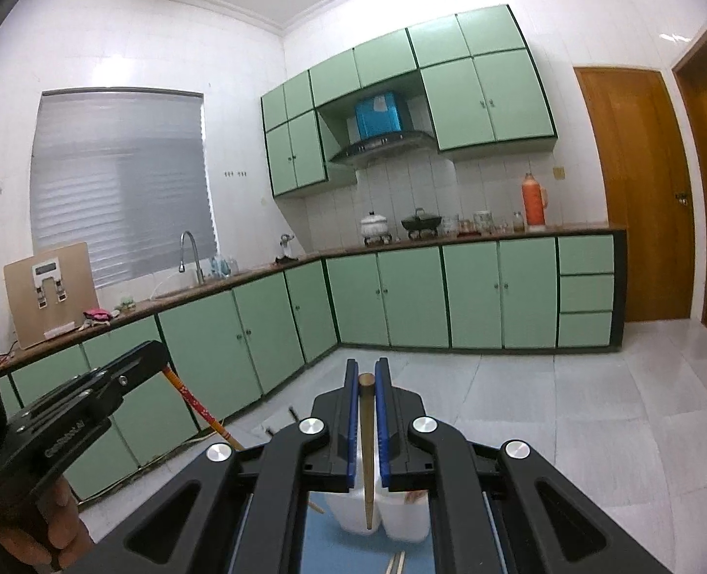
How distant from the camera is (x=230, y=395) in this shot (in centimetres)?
152.0

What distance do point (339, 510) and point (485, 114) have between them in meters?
1.97

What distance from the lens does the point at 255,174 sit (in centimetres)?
239.9

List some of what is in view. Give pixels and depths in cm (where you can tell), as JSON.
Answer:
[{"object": "white two-compartment utensil holder", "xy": [404, 519], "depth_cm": 28.7}, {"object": "plain wooden chopstick", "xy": [366, 450]}]

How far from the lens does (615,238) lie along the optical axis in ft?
3.86

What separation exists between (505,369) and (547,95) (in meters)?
2.00

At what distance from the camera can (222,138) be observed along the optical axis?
6.854ft

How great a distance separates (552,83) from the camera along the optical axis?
1474 mm

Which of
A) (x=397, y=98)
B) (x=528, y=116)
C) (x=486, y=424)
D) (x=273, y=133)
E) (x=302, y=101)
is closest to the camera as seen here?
(x=486, y=424)

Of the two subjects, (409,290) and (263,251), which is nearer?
(409,290)

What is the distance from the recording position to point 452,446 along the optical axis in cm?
6.5

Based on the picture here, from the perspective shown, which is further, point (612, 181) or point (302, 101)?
point (302, 101)

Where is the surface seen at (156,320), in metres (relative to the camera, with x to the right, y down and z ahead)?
(-0.948, 0.156, 1.213)

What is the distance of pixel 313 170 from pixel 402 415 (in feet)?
7.91

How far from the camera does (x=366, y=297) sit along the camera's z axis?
218.5 centimetres

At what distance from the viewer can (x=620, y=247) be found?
1167 mm

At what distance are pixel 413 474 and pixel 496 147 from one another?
80.48 inches

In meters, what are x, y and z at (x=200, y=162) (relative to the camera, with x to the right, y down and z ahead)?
(-1.174, -0.950, 1.941)
